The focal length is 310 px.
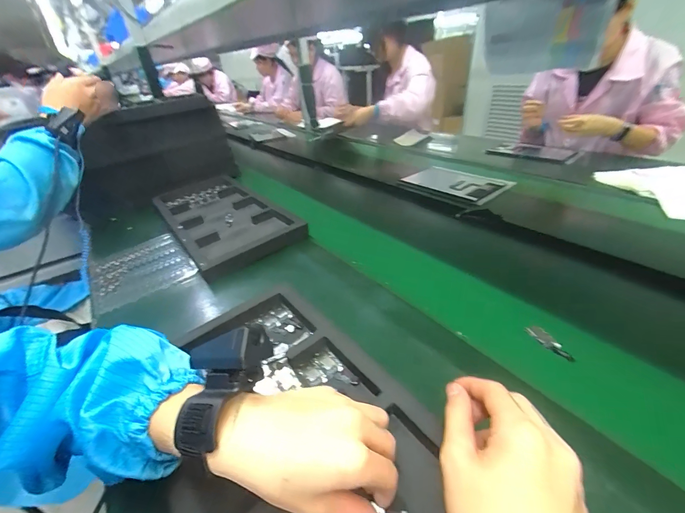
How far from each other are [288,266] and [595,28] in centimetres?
82.7

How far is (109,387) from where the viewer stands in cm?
23.4

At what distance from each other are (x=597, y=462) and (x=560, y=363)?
0.402 ft

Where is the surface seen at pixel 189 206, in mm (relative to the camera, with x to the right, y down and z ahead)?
(-422, -137, 842)

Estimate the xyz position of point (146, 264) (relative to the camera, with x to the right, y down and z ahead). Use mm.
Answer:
(-405, 17, 630)

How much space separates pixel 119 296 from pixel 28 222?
0.582ft

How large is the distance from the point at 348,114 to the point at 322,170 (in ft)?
2.822

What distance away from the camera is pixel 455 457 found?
201 millimetres

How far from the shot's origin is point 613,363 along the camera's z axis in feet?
1.163

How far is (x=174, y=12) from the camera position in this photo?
83.7cm

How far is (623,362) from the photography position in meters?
0.354

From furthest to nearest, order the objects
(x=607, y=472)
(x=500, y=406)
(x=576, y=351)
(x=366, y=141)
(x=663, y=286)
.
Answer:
(x=366, y=141) > (x=663, y=286) > (x=576, y=351) > (x=607, y=472) > (x=500, y=406)

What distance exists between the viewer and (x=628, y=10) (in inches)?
33.35

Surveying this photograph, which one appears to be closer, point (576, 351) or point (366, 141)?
point (576, 351)

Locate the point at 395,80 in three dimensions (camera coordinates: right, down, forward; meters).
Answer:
(0.271, -0.895, 1.547)

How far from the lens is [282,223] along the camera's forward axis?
677mm

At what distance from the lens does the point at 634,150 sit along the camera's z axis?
98.1 cm

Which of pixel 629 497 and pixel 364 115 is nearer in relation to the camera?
pixel 629 497

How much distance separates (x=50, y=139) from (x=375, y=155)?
1.003m

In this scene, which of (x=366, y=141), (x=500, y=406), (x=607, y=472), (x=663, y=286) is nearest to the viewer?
(x=500, y=406)

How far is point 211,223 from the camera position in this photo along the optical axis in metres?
0.729

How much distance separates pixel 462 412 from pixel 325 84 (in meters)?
2.037
